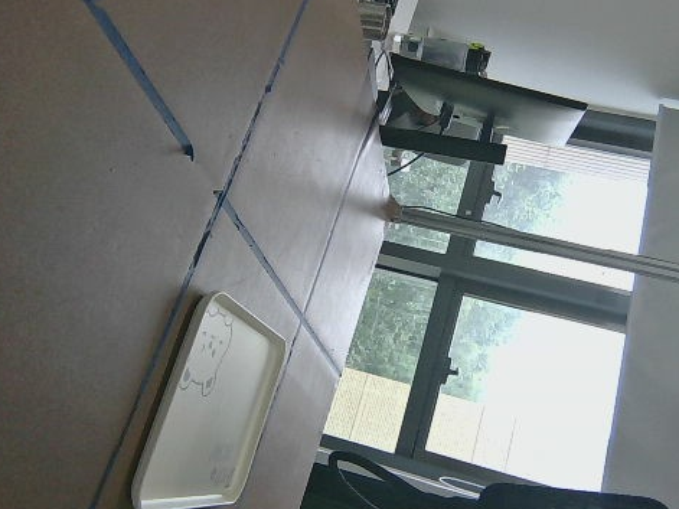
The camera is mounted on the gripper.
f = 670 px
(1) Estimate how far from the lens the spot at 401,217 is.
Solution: 149.8 centimeters.
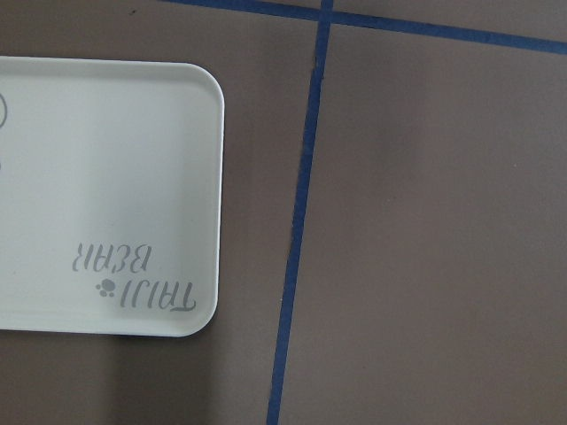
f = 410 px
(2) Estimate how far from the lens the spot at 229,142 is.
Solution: 34.6 centimeters.
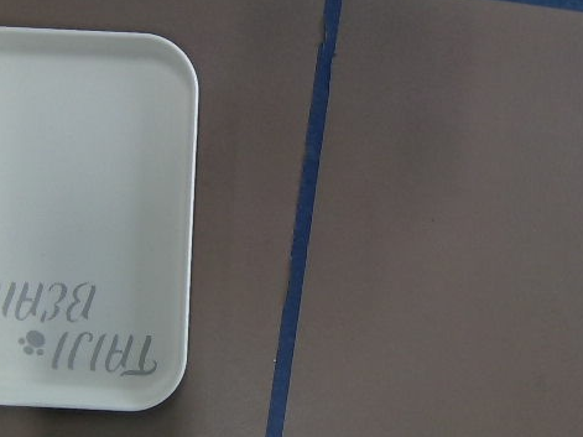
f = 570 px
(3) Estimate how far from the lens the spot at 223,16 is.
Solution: 35.0 centimeters.
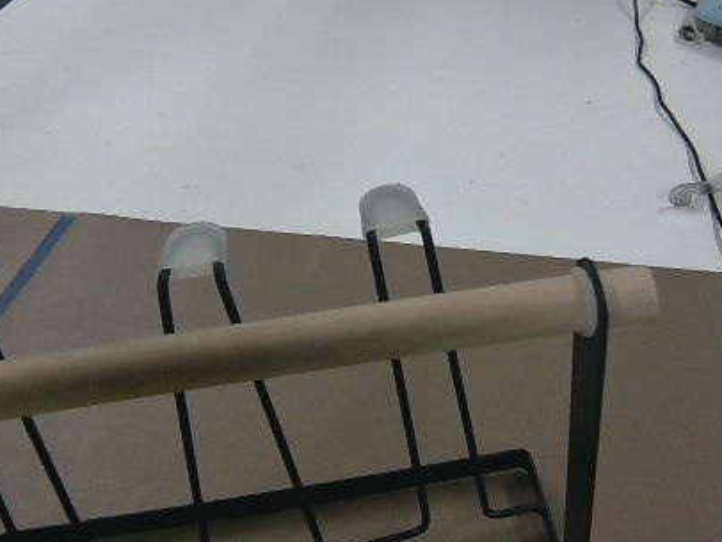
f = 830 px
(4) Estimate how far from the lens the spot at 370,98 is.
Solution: 78.5 centimeters.
